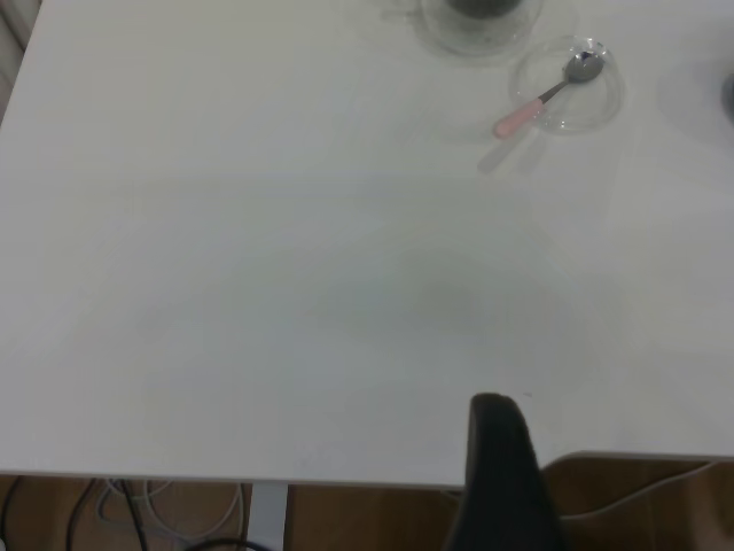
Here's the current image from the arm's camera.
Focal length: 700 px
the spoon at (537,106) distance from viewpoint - 0.567 metres
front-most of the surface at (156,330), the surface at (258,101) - The surface at (156,330)
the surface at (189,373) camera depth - 0.478 metres
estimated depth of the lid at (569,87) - 0.576 metres
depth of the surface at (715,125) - 0.557 metres
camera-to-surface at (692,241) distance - 0.514 metres
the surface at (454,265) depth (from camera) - 0.509 metres
